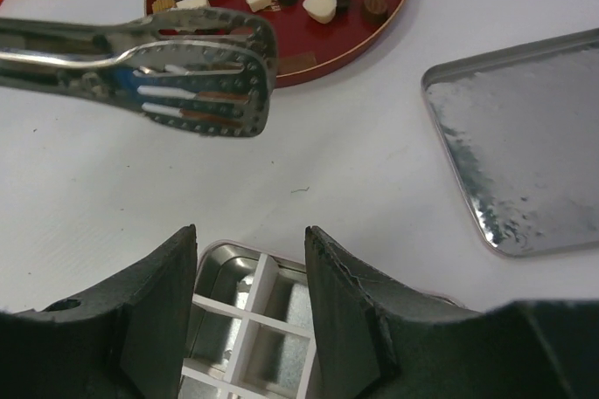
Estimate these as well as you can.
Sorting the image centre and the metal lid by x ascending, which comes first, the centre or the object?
the centre
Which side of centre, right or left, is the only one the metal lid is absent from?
left
